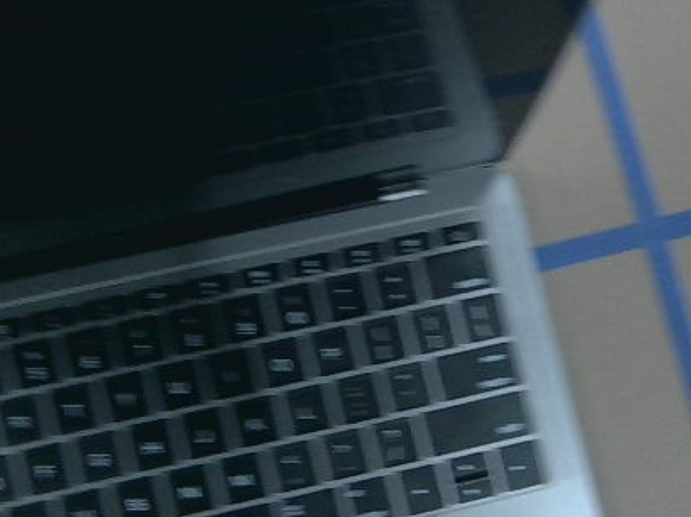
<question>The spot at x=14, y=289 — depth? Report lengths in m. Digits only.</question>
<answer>0.288</answer>
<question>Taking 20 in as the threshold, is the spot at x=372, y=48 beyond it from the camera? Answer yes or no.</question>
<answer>no</answer>
